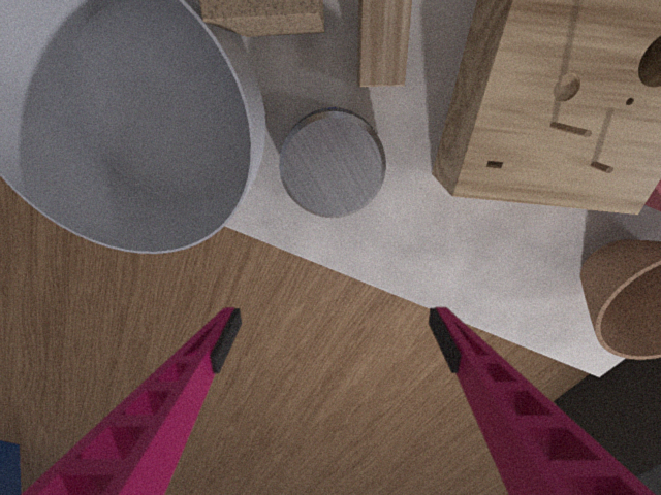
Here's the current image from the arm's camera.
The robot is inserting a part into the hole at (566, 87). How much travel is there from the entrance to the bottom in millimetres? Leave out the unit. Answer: 4
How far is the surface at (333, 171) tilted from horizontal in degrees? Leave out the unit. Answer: 0
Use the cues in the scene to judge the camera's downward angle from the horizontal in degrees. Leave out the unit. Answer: 60
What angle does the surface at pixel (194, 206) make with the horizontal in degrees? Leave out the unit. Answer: 78
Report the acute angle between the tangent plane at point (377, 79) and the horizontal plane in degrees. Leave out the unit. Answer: 2
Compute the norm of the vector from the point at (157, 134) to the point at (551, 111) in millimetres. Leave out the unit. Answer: 291
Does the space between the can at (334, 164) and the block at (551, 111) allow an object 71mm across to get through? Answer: No.
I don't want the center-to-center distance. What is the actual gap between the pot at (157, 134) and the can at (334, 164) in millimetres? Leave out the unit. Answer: 13
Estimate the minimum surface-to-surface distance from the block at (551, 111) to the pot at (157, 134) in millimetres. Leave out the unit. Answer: 139
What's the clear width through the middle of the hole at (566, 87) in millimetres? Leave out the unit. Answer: 16
